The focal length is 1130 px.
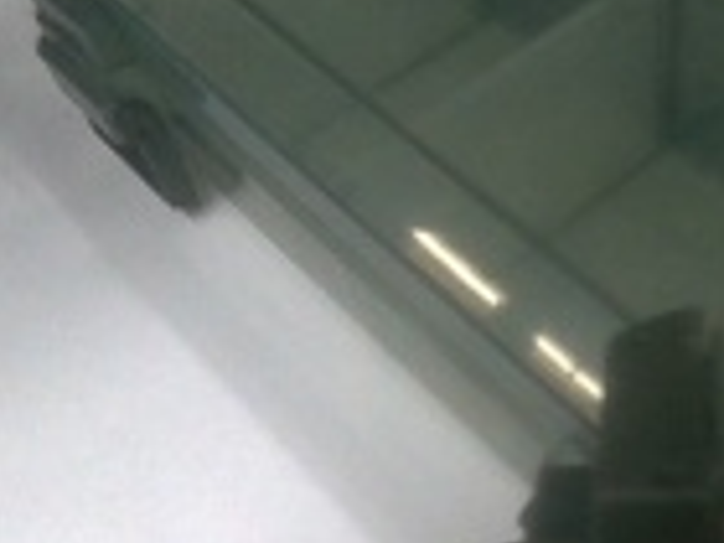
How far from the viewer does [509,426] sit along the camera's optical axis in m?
0.162

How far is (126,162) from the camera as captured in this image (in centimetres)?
20.1

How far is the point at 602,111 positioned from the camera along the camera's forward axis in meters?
0.178

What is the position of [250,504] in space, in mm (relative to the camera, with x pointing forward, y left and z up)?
(173, 16, -35)

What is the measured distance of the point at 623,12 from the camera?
0.165m

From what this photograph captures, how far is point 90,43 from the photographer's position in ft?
0.604

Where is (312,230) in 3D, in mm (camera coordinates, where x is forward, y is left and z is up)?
(168, 6, 6)

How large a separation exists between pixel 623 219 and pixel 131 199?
0.284 ft

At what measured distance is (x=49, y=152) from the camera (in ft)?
0.738

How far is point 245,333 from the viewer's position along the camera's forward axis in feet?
0.629

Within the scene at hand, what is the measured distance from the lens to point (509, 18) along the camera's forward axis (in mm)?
218

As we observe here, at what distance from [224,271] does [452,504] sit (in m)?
0.060

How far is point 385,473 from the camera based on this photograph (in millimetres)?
171

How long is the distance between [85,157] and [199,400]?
0.059 metres

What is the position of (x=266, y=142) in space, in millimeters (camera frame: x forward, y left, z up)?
(158, 11, 17)

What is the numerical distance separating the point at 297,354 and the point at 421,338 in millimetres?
30
